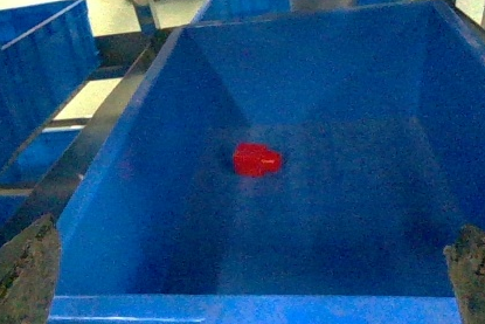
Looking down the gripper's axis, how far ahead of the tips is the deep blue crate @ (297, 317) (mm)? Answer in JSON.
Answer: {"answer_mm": 75}
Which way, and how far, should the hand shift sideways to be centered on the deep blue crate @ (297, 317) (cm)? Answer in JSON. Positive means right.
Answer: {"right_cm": 3.2}
